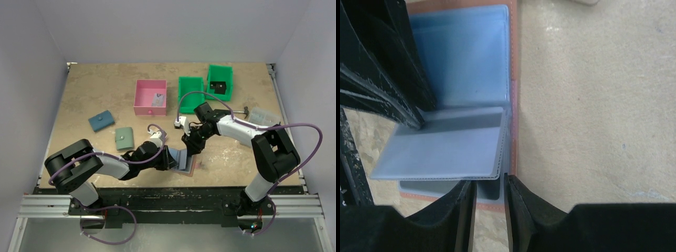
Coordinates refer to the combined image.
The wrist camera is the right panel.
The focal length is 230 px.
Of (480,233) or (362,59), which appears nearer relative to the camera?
(362,59)

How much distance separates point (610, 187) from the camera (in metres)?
0.160

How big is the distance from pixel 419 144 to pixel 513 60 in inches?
3.48

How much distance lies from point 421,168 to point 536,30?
118 mm

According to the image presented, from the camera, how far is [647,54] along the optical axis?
0.467ft

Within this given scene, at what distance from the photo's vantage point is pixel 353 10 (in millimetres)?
102

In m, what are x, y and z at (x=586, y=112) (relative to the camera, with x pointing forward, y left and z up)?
(0.156, -0.052, 0.009)

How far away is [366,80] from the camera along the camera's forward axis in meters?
0.109

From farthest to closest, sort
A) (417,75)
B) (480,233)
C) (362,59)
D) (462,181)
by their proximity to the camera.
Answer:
(480,233), (417,75), (462,181), (362,59)

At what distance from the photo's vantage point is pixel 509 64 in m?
0.157

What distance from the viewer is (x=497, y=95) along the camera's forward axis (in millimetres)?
161

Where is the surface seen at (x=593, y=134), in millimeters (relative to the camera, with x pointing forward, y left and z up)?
(157, -57, -6)

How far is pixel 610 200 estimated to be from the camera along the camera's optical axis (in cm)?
16.1

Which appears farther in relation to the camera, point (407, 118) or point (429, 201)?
point (429, 201)

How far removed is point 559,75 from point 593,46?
0.088 ft

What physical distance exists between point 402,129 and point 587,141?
0.448 ft

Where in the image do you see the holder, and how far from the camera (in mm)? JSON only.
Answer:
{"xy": [466, 58], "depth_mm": 159}

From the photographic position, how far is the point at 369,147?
20.6cm
